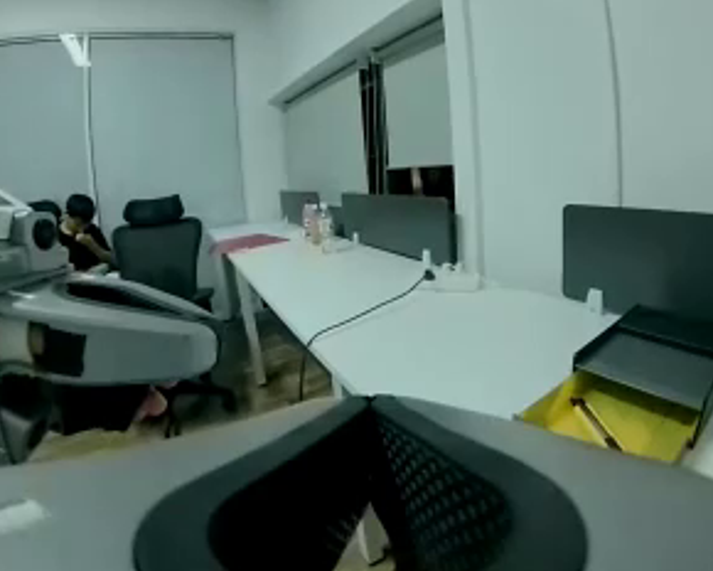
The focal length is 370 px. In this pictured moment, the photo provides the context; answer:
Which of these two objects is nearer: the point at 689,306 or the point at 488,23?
the point at 689,306

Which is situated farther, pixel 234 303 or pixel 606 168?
pixel 234 303

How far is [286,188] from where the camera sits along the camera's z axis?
3.122 metres

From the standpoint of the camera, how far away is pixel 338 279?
1282 mm

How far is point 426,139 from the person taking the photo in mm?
1591

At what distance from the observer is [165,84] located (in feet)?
8.071

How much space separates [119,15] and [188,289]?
225.3 centimetres

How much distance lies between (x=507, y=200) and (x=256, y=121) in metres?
2.477

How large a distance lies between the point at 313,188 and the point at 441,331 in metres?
2.095

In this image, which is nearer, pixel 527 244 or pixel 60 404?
pixel 60 404

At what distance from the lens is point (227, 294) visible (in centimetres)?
286.1

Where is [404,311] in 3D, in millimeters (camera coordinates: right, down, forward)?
(123, 68, 958)

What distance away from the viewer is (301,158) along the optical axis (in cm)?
277.0

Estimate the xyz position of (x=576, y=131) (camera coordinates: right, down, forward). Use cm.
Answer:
(57.7, -38.4, 81.8)

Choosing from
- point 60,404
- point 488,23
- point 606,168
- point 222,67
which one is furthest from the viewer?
point 222,67

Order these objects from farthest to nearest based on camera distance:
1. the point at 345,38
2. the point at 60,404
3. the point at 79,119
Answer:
1. the point at 79,119
2. the point at 345,38
3. the point at 60,404

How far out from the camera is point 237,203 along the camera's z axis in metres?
2.979

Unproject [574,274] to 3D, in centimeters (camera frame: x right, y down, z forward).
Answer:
(52.6, -1.3, 82.4)

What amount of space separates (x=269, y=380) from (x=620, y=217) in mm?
1922

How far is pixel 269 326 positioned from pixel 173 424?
4.012 ft

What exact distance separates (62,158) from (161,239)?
1324 millimetres

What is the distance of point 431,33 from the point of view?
1.368 meters

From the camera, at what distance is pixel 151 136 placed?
252.2 cm
